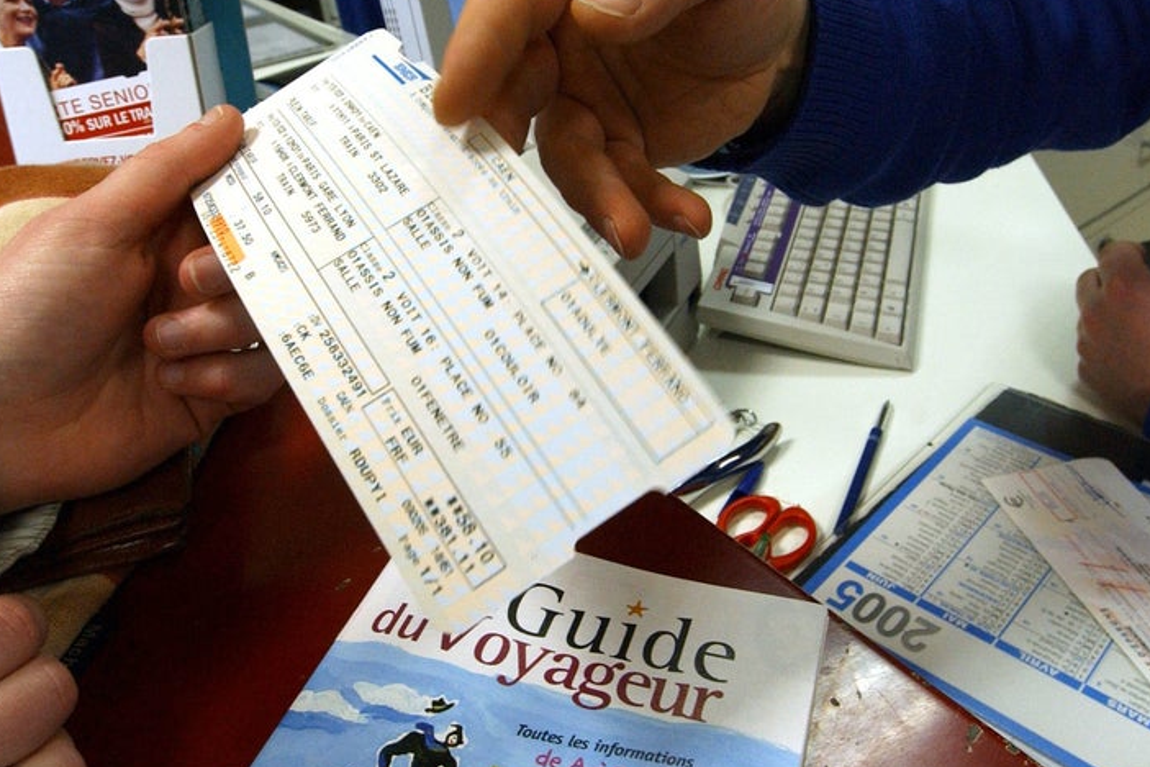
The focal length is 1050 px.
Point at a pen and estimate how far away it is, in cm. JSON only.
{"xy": [860, 476], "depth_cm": 58.7}
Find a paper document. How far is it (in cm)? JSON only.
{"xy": [451, 331], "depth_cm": 40.7}
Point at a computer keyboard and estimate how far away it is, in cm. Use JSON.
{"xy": [819, 274], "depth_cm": 73.1}
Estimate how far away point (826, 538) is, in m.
0.562
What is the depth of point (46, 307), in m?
0.509
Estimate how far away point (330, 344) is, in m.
0.419
